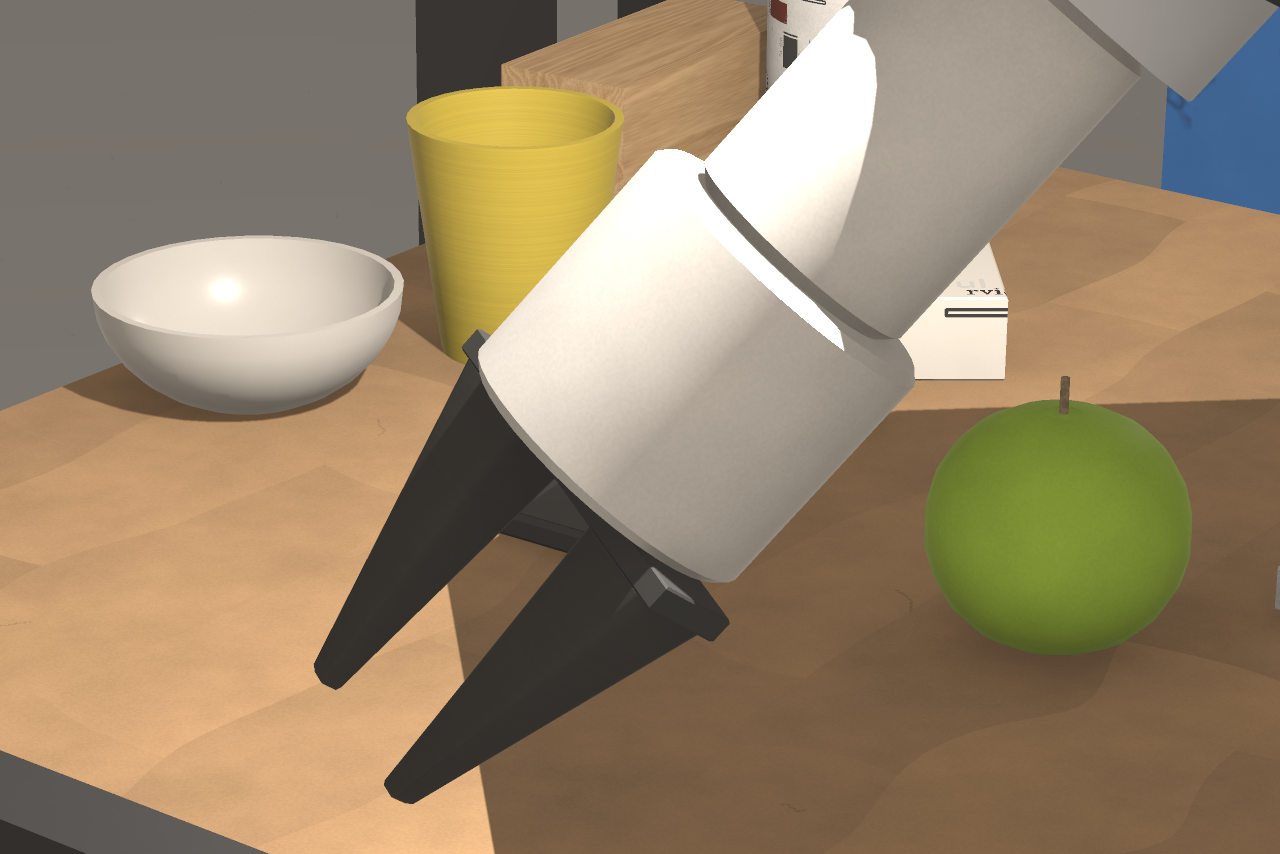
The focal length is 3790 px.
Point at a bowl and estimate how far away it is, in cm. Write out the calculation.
Position in the image: (248, 304)
Endpoints: (99, 325), (394, 325)
Size in the image = 394 - 99 = 295 px
Actual size ≈ 9.2 cm
Depth = focal length * actual size / size in the image = 3790 * 9.2 / 295 = 118.2 cm
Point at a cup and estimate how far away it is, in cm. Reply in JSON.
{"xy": [506, 193], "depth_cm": 120.9}
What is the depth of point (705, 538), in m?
0.746
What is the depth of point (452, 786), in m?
0.962
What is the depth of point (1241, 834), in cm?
94.2
